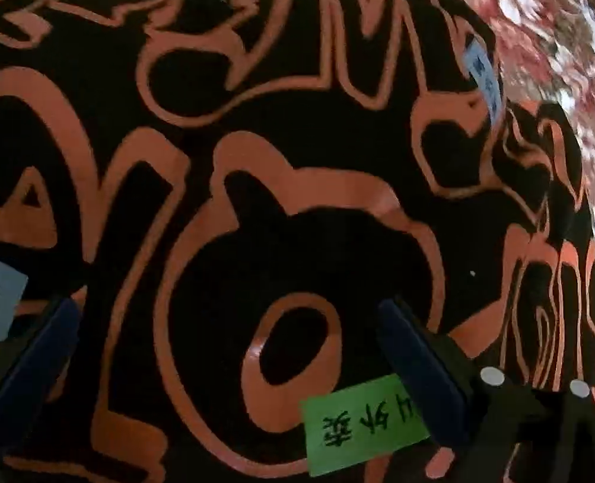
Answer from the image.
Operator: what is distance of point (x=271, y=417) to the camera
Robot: 0.098 metres
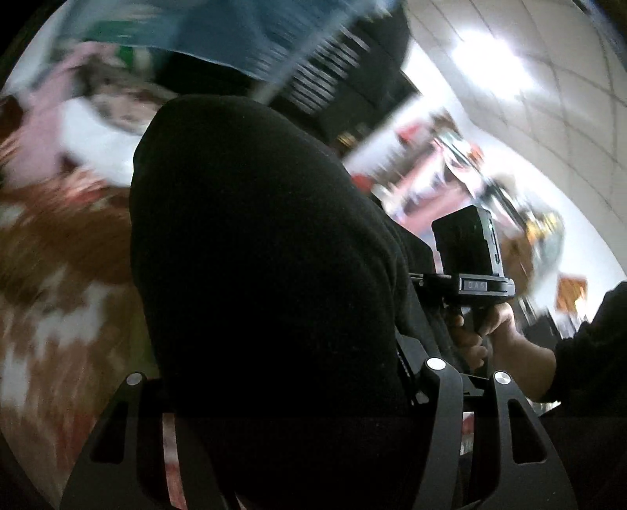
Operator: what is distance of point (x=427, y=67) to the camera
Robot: 2.446 metres
